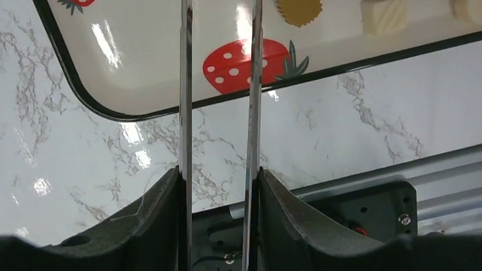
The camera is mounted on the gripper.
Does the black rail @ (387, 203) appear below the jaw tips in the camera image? Yes.
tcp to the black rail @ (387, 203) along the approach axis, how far 68 millimetres from the fingertips.
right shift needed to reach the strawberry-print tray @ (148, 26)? No.
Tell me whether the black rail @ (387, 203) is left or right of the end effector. Easy: right.
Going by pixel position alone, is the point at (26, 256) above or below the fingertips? In the image, the point at (26, 256) is below the fingertips.
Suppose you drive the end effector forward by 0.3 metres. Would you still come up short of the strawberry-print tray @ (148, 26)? No.
